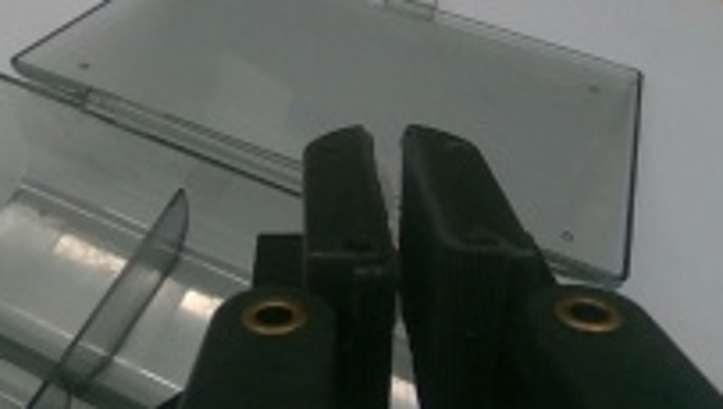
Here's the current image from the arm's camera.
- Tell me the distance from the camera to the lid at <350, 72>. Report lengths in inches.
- Approx. 11.3 in.
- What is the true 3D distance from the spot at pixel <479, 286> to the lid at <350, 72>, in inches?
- Approx. 8.5 in.
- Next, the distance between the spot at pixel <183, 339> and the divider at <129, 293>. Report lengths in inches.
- Approx. 0.8 in.
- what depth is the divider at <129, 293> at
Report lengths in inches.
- Approx. 8.3 in.
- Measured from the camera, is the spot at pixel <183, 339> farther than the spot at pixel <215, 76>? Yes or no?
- No.
